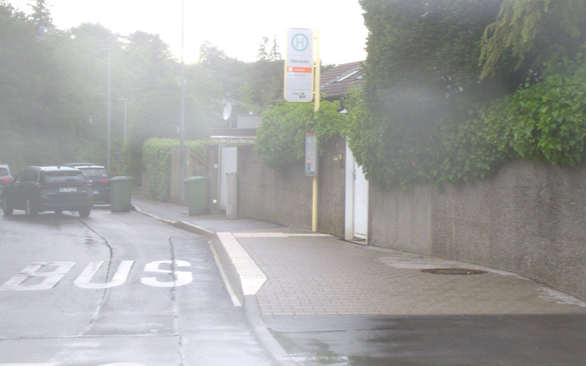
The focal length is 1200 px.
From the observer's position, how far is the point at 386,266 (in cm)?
1461

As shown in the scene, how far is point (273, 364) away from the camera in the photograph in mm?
8710

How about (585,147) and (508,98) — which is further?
(508,98)

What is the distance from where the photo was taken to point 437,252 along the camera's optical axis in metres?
16.2

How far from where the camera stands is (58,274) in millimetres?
15638

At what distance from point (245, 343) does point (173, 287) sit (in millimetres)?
4124

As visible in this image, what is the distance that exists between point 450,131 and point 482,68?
189 centimetres

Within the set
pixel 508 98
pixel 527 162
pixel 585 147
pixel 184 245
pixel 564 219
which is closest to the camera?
pixel 585 147

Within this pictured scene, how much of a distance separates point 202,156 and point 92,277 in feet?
80.0

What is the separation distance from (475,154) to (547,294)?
2.69 meters

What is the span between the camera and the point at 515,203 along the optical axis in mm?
13785

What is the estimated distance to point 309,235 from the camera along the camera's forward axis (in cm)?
2072

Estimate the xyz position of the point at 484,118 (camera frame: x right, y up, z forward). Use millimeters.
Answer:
(2281, 763, 14292)

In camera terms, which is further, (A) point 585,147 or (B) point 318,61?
(B) point 318,61

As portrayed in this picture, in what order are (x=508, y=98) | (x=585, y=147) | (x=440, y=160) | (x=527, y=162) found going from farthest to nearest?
(x=440, y=160) > (x=508, y=98) > (x=527, y=162) > (x=585, y=147)

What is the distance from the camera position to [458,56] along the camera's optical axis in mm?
13856

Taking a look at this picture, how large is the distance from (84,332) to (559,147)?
4.94 meters

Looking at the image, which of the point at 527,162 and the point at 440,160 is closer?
the point at 527,162

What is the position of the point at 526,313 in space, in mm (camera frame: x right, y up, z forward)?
(2208, -1228, 11376)

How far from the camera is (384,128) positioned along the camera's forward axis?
56.2 feet

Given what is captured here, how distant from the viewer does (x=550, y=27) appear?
11772 millimetres

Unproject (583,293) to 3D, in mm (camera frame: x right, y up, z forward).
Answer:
(2923, -1103, 12144)

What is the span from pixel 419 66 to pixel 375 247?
4.42 metres
